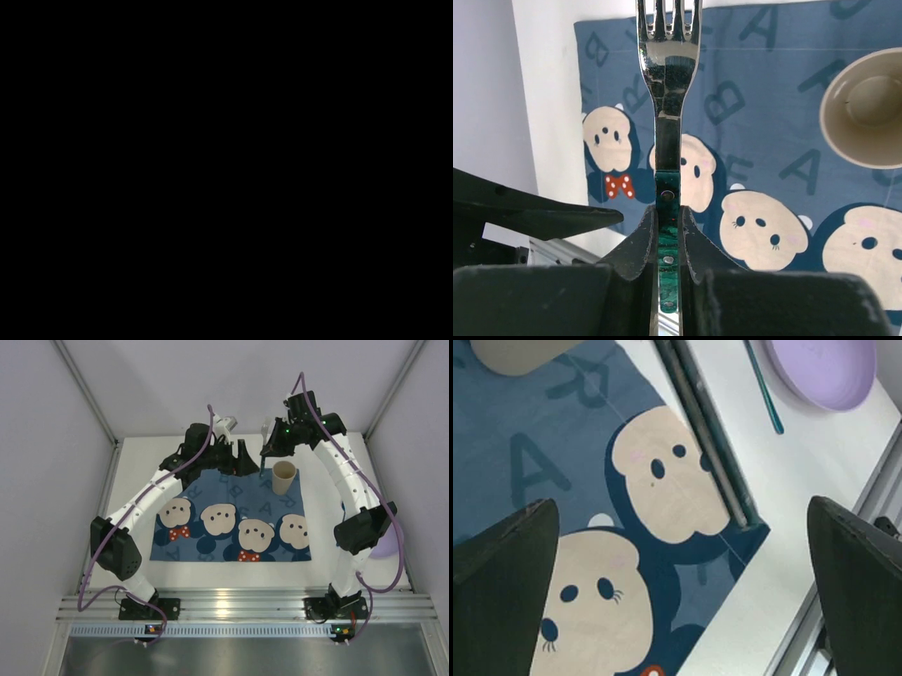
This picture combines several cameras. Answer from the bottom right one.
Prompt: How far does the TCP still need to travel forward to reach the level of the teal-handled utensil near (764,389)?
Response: 33.9 cm.

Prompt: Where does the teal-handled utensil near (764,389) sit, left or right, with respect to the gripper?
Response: Right.

